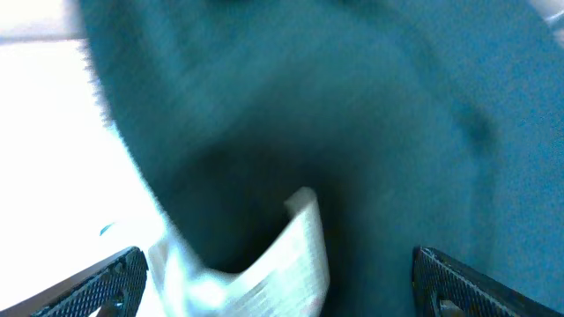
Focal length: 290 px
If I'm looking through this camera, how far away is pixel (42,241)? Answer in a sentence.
The photo places pixel (42,241) at a depth of 206 mm.
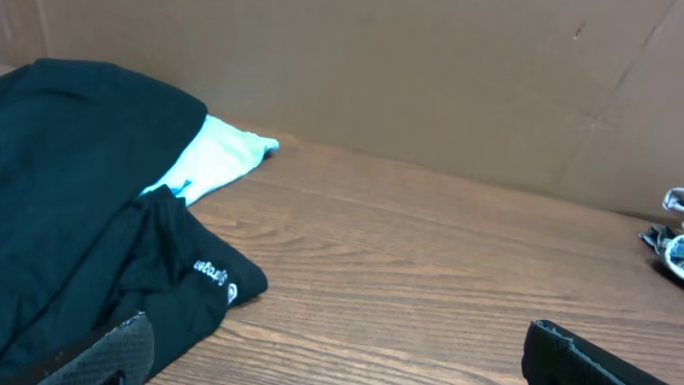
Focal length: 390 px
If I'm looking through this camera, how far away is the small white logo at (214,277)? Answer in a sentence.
The photo places the small white logo at (214,277) at a depth of 294 mm.
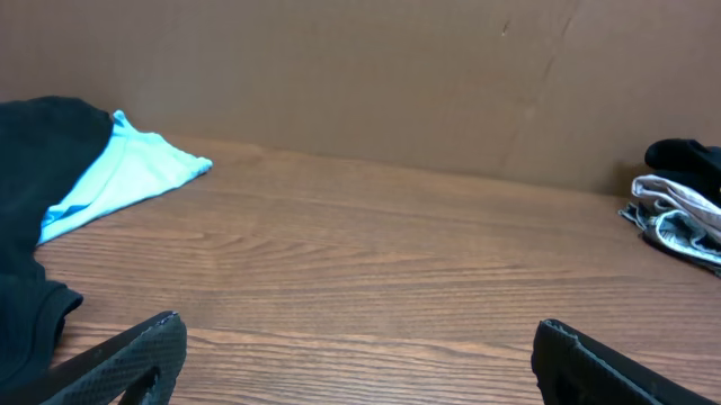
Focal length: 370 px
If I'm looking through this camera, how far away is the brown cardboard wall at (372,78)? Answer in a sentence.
The photo places the brown cardboard wall at (372,78) at a depth of 552 mm.
